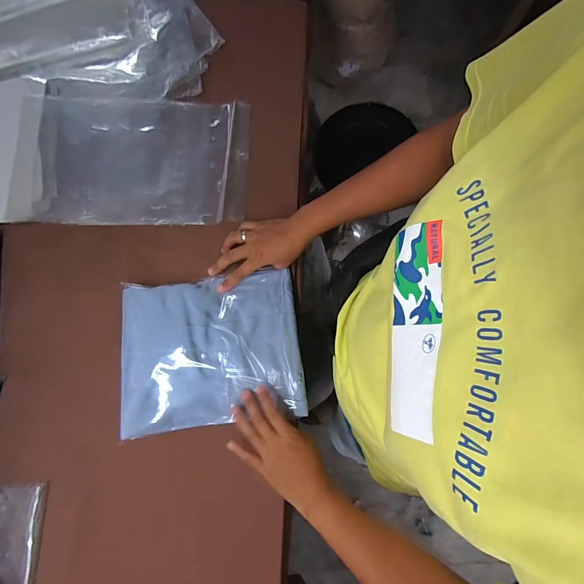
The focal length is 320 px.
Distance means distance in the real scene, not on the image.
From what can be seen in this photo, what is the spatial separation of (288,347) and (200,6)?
687 mm

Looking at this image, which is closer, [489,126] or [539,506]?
[539,506]

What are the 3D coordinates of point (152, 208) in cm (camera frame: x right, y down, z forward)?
(-23.4, -14.0, 54.1)

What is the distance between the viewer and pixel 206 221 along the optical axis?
537 millimetres

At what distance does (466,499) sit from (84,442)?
1.646ft

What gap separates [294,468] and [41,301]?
0.464 m

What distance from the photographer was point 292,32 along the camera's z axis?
0.623 metres

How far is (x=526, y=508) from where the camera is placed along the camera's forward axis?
5.66 inches

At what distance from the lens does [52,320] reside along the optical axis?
507mm

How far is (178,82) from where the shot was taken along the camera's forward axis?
1.935ft

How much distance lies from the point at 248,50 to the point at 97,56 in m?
0.283

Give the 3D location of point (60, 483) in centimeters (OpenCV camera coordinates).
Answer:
(-31.7, 26.3, 44.4)

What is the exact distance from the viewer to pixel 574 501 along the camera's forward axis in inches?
5.05

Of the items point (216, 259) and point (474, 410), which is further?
point (216, 259)

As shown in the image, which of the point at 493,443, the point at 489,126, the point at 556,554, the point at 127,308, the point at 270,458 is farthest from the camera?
the point at 127,308

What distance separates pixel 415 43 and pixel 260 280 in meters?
1.797

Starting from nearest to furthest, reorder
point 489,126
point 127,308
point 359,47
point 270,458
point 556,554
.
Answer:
point 556,554 < point 489,126 < point 270,458 < point 127,308 < point 359,47

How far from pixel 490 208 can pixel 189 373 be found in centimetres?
39.6

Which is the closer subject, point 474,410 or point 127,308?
point 474,410

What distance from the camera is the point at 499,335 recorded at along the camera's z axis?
181 millimetres

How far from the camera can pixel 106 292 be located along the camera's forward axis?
1.689 ft

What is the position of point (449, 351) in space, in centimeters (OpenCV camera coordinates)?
(10.0, 3.8, 20.4)

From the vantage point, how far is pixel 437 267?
0.751 feet
